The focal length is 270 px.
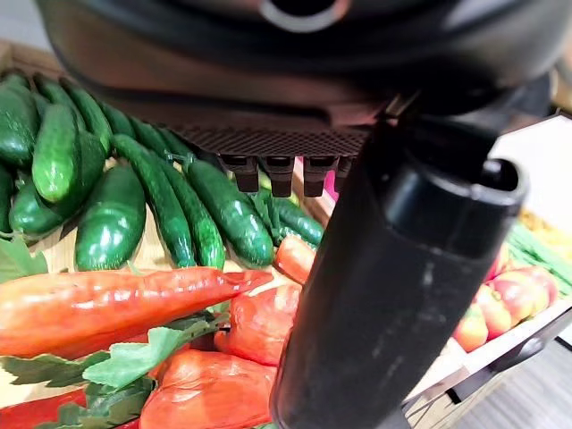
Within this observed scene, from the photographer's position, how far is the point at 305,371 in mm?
76

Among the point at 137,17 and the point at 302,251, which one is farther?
the point at 302,251

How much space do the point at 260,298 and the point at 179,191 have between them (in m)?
0.205

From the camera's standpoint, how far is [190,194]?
32.5 centimetres

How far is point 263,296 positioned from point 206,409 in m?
0.070

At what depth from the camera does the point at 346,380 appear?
72mm

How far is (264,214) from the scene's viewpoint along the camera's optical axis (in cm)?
33.4

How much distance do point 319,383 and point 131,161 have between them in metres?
0.353

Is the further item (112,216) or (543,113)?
(112,216)

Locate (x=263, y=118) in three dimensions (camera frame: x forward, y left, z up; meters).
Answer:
(0.058, 0.008, 0.023)

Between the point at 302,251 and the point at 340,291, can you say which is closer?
the point at 340,291

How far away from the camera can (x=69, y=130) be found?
273 mm

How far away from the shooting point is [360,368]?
69 millimetres

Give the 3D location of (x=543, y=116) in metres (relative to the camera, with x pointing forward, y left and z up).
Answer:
(0.055, -0.049, 0.022)

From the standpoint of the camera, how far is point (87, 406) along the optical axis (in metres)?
0.129

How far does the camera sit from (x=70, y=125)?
282mm

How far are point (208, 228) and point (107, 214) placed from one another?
9.0 centimetres
